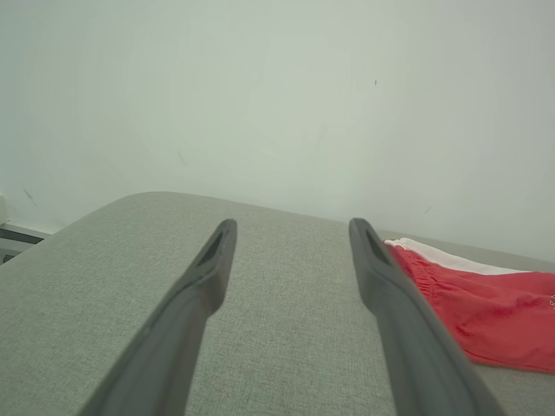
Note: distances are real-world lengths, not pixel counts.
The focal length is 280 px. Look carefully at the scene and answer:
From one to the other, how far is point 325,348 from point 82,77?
0.773 m

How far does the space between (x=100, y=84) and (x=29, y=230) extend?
0.528 meters

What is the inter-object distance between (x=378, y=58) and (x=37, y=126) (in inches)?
32.78

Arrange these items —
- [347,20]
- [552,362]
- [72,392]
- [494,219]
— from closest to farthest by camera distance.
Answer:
[72,392]
[552,362]
[347,20]
[494,219]

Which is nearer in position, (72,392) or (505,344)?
(72,392)

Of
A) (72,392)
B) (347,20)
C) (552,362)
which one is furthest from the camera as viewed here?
(347,20)

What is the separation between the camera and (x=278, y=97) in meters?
0.604

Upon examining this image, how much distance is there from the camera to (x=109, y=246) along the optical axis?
1.192 feet

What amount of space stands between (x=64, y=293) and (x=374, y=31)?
63.3 cm

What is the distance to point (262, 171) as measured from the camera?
666mm

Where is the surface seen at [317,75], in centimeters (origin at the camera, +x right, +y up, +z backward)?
(8.1, 26.9, -57.6)

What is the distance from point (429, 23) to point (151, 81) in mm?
577

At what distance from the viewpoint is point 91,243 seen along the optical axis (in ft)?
1.211

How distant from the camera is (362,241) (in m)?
0.091

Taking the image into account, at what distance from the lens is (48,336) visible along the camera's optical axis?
238 millimetres

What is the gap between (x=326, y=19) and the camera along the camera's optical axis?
0.538 m

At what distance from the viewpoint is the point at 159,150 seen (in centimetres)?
69.2

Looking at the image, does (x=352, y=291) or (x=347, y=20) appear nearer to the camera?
(x=352, y=291)

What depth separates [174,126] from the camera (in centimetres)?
66.5

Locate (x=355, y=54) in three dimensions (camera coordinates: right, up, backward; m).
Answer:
(0.153, 0.300, -0.551)

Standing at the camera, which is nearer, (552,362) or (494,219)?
(552,362)

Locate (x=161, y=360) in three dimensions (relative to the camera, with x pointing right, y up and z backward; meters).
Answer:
(-0.024, -0.032, -0.057)

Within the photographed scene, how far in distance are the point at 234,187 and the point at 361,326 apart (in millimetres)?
491
